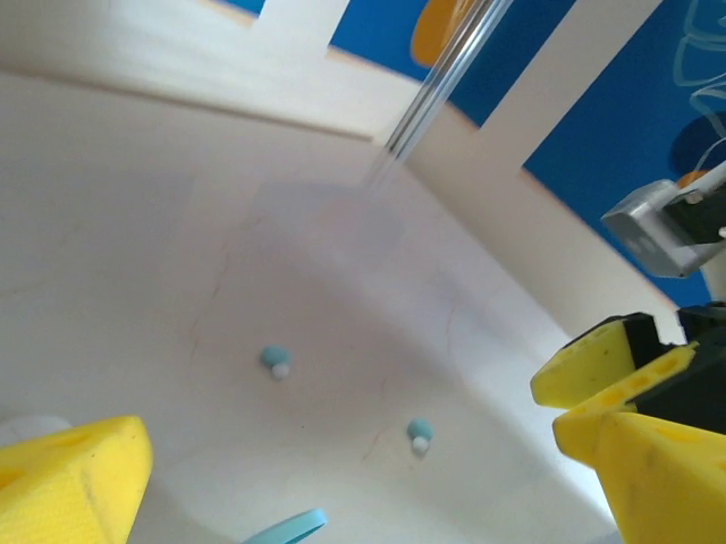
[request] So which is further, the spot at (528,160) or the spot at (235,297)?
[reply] the spot at (528,160)
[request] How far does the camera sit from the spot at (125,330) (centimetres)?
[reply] 30.4 cm
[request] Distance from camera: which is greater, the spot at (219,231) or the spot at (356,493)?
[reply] the spot at (219,231)
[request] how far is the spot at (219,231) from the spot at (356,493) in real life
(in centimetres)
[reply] 26.7 cm
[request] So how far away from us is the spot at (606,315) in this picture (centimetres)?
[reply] 70.3 cm
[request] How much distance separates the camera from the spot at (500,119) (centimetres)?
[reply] 79.8 cm
